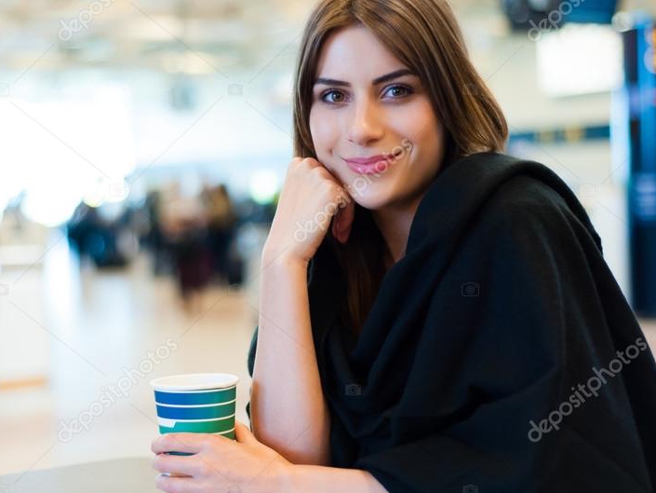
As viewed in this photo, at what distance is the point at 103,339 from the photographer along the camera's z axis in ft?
27.2

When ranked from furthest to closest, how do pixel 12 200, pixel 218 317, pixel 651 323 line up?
1. pixel 12 200
2. pixel 218 317
3. pixel 651 323

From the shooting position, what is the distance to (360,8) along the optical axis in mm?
1397

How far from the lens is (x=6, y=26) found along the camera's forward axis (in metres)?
16.4

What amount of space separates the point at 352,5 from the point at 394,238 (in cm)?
41

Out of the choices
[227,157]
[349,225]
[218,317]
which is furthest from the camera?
[227,157]

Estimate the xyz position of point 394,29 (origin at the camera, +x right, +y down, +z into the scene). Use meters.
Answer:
(0.10, -0.32, 1.37)

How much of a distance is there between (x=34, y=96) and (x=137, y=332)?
17628 millimetres

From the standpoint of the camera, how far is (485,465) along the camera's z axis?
3.71 ft

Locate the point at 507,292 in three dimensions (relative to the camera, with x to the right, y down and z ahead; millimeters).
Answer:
(232, 59, 1197)

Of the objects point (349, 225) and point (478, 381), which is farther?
point (349, 225)

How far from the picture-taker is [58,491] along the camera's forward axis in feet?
4.70

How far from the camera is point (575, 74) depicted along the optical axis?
15886 mm

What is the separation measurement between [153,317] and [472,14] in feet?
33.3

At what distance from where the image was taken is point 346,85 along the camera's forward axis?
1424 mm

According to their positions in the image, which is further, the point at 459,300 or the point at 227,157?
the point at 227,157

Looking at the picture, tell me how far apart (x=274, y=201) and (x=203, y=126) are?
9.55 m

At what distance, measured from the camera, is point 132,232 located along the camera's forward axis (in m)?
21.1

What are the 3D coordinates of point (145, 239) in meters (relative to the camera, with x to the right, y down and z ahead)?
(-3.97, -0.16, 19.93)

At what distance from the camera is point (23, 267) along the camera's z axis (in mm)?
6797

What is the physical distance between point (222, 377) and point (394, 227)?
1.39 feet

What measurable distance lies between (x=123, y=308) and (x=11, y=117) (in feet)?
43.9

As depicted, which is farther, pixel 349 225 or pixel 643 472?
pixel 349 225
